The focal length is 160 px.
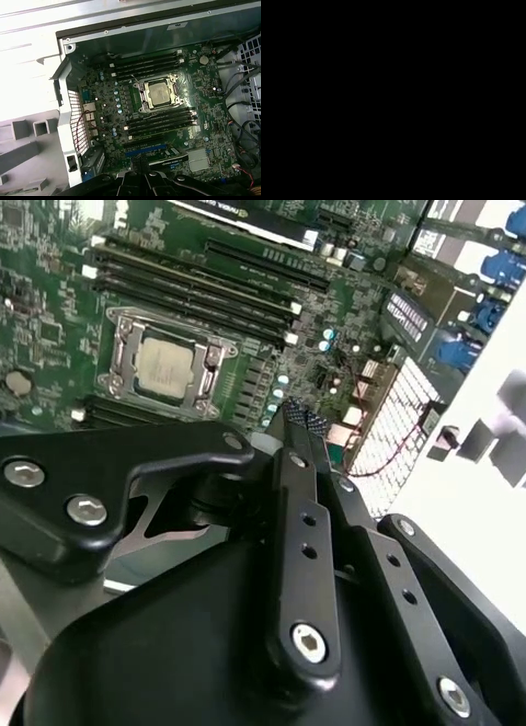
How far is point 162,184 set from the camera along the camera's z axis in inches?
3.82

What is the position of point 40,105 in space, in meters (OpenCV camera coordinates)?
(-0.205, 0.013, 0.371)

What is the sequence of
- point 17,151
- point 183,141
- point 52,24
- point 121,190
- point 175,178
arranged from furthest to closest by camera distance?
point 52,24
point 183,141
point 17,151
point 175,178
point 121,190

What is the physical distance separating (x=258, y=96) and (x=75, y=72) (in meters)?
0.314

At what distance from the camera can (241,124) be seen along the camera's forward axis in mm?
372

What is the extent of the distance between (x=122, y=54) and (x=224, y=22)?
18.6 centimetres

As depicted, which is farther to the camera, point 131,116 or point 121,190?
point 131,116

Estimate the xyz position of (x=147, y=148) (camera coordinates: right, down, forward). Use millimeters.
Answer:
(38, 105, 349)

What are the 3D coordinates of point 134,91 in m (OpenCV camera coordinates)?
(0.011, -0.017, 0.354)

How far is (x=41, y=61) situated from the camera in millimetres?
214

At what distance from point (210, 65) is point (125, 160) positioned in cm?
28.2

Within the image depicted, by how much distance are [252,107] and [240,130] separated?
0.192 feet

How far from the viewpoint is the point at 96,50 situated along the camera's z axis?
0.275 metres

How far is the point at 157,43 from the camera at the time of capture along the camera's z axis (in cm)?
31.3

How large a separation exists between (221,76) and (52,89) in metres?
0.356

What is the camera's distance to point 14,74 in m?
0.371

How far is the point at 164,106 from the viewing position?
35.0 centimetres

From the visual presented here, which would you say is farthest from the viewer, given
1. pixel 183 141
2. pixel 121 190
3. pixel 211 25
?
pixel 183 141

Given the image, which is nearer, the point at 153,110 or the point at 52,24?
the point at 153,110

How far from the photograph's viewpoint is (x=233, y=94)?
14.67 inches

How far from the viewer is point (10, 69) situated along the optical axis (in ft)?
1.219

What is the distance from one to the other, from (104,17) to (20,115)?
0.984 feet

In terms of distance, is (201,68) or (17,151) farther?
(201,68)
